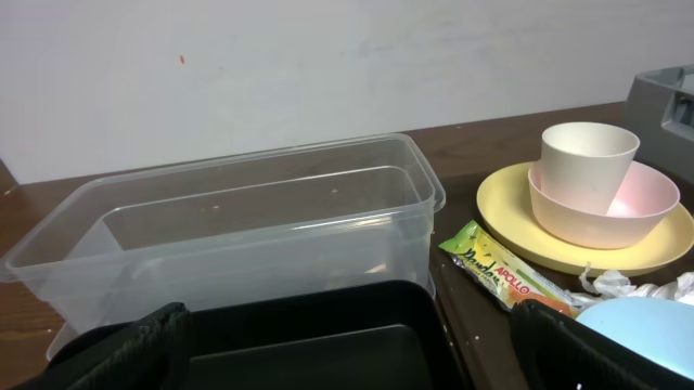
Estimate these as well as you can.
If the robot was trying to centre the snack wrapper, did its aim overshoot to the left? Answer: yes
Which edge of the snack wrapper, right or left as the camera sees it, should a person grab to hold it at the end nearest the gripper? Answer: left
